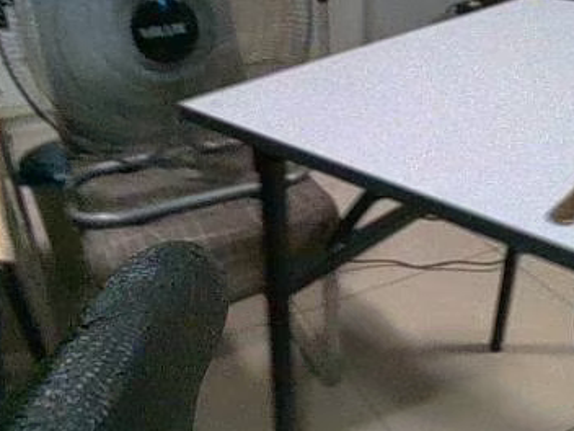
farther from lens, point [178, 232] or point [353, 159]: Point [178, 232]
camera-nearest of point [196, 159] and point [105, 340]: Point [105, 340]
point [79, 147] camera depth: 1090 millimetres
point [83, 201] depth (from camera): 1084 millimetres
